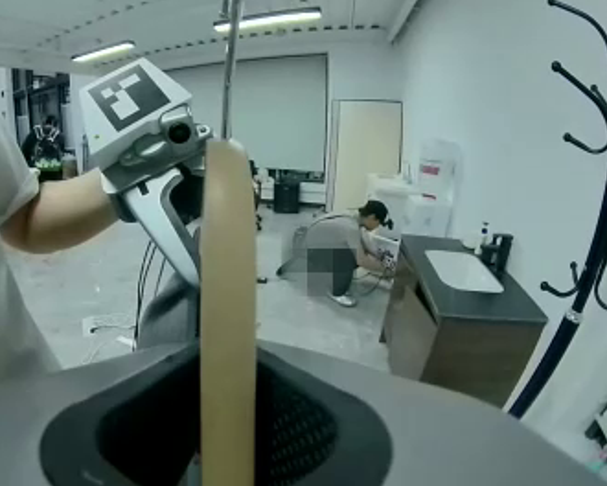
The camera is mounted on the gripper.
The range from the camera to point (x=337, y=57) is 3.85 m.
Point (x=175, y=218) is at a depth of 0.19 m.
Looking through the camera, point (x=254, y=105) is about 4.35 m away.
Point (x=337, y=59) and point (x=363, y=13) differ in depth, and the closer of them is point (x=363, y=13).
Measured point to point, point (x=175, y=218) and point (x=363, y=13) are 4.23 m apart.
